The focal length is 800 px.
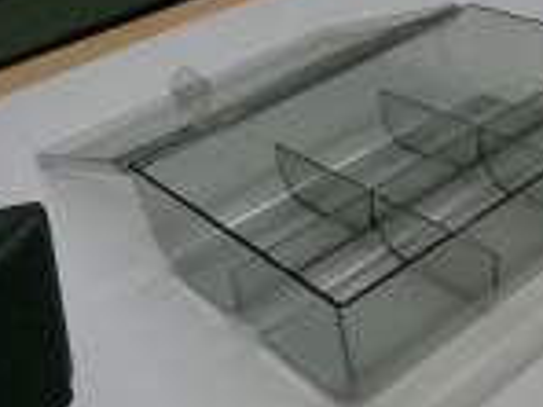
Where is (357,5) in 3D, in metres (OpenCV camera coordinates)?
(0.059, -0.130, 0.534)

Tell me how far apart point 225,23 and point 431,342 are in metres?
0.346

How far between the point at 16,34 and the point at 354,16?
2.690 feet

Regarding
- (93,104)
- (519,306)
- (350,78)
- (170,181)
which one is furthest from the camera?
(93,104)

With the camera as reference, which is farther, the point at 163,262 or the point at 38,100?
the point at 38,100

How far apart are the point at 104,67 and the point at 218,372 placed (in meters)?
0.299

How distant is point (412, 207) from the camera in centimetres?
30.9

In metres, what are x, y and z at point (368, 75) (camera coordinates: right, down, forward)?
(0.044, -0.056, 0.352)

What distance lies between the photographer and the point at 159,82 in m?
0.480

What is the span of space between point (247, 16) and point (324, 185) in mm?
263

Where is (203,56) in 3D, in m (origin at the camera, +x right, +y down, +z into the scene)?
(-0.039, -0.088, 0.500)

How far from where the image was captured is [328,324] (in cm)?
21.9

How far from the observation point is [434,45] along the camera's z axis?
368 mm

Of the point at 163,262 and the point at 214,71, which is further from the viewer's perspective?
the point at 214,71

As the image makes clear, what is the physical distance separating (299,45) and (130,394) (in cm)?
27.1

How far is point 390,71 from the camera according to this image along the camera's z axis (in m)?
0.358

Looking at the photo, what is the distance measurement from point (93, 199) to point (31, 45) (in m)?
0.925

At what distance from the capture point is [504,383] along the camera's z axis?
0.764ft

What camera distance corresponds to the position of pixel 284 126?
0.334m

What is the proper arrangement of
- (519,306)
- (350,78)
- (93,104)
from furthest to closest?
1. (93,104)
2. (350,78)
3. (519,306)

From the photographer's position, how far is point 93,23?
1262mm

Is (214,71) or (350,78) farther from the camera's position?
(214,71)

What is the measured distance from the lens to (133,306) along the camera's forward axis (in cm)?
30.3
